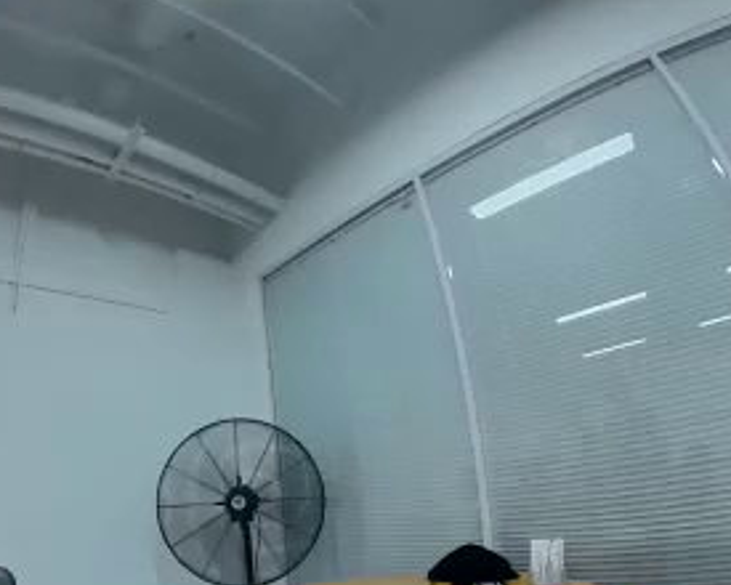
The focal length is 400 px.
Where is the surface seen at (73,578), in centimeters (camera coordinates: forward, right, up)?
(103.1, -114.0, -108.8)

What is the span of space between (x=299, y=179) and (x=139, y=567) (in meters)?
2.233

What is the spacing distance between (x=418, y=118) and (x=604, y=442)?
1.573 m

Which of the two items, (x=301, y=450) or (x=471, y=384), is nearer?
(x=471, y=384)

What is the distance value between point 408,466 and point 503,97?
1578mm

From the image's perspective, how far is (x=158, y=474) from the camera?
1547 mm

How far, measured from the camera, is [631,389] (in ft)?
3.884

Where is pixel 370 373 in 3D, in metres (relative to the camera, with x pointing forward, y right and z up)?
(1.772, 0.030, -0.352)

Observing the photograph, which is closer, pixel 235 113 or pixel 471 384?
pixel 471 384

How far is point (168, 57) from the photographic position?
2225 millimetres

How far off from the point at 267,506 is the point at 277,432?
349mm

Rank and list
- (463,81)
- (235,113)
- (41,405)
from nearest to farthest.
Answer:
(41,405) → (463,81) → (235,113)

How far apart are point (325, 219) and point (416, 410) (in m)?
1.118

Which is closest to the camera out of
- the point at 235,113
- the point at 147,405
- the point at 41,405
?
the point at 41,405

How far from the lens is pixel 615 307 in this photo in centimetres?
129.1

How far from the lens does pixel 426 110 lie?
1.968m

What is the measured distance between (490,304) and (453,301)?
0.502 ft

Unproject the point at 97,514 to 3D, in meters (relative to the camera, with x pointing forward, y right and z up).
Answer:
(1.245, -1.111, -0.887)

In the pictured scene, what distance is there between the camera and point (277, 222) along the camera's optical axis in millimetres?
2431

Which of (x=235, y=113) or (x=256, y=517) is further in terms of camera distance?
(x=235, y=113)

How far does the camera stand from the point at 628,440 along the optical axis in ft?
3.730

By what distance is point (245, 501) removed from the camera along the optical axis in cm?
151.2

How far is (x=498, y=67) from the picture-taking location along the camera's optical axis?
5.855 ft
